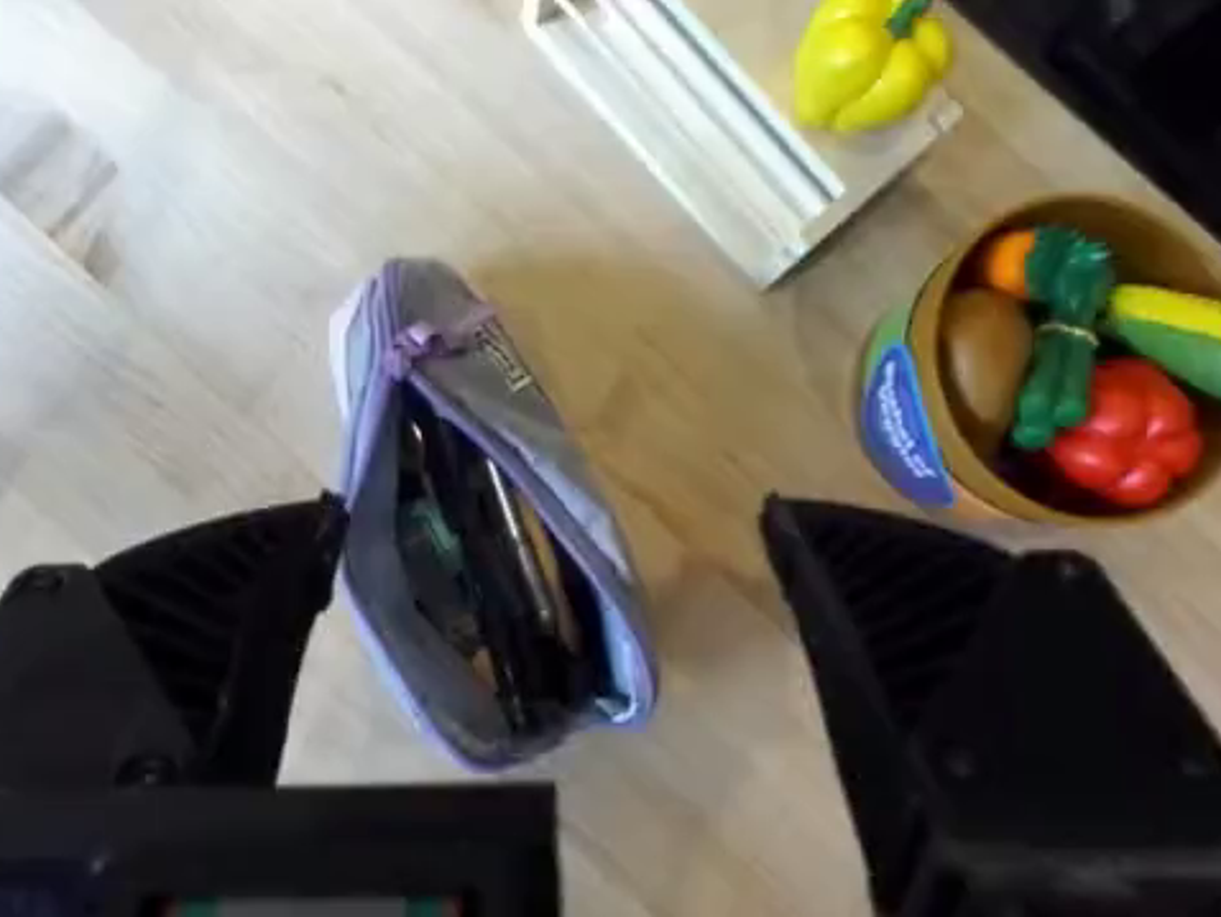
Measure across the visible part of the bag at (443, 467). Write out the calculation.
Actual size ≈ 20.7 cm
Endpoints: (369, 281), (554, 744)
Size in the image = √((554 - 369)² + (744 - 281)²) = 499 px
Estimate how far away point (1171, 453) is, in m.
0.365
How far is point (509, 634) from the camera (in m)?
0.400
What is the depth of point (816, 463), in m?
0.461
